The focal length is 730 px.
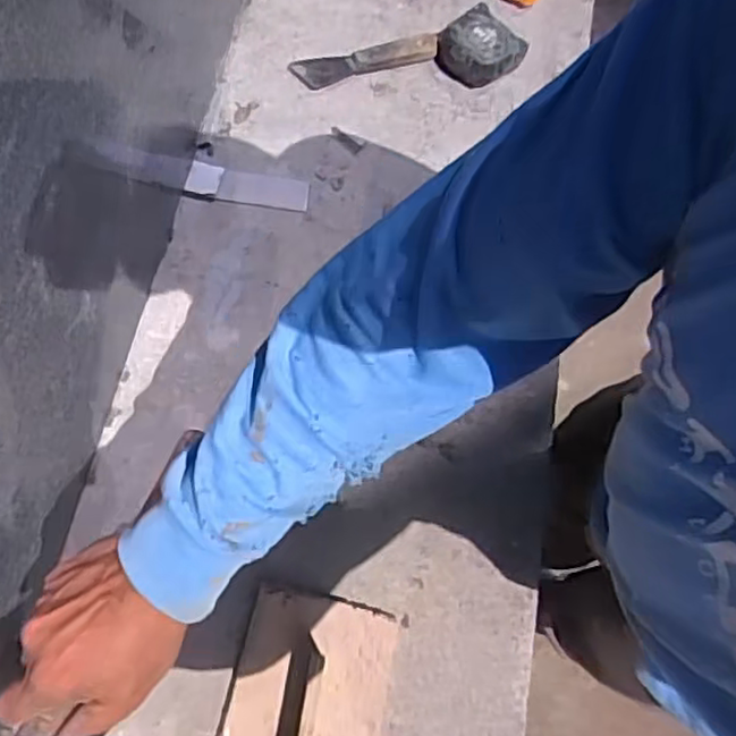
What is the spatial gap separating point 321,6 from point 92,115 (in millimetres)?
505

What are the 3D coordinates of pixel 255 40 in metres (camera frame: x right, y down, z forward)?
(-0.140, -0.400, 0.862)

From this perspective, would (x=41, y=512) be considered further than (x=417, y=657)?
No

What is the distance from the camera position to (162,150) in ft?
2.53

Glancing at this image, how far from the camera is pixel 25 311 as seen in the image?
44.4 centimetres

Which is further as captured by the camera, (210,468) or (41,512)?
(41,512)

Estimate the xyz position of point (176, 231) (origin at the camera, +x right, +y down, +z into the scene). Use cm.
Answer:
(-20.9, -14.7, 76.0)

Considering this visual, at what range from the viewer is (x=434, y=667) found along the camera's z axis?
664mm

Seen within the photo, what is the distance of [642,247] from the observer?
1.006 ft

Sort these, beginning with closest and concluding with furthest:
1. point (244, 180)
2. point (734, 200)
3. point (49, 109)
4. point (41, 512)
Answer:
1. point (734, 200)
2. point (49, 109)
3. point (41, 512)
4. point (244, 180)

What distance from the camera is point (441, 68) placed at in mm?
869

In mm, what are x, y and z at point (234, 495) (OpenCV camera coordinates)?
(-76, 69, 402)

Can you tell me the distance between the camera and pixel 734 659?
0.31 m

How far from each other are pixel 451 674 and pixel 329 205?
1.561 ft

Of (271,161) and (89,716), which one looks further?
(271,161)

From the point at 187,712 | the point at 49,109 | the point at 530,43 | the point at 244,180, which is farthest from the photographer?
the point at 530,43

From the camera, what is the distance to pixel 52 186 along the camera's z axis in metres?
0.43

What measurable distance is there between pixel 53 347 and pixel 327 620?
1.088 ft

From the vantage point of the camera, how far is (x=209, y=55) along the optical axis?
829 millimetres

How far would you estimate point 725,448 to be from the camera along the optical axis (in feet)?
0.96

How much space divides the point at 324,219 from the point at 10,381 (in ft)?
1.39

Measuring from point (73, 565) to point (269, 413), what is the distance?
6.33 inches
